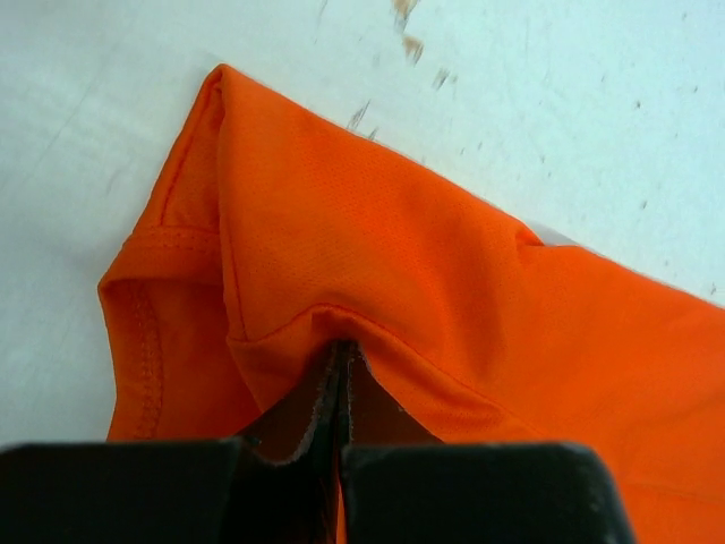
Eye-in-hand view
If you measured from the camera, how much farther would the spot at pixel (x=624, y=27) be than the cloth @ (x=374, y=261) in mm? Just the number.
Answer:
44
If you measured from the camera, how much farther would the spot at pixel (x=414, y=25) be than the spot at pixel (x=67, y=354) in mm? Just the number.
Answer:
28
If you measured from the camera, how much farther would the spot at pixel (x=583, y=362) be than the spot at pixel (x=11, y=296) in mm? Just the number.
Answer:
74
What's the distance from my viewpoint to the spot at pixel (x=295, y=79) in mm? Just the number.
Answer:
136
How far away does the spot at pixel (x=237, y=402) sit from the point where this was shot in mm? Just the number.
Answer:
134
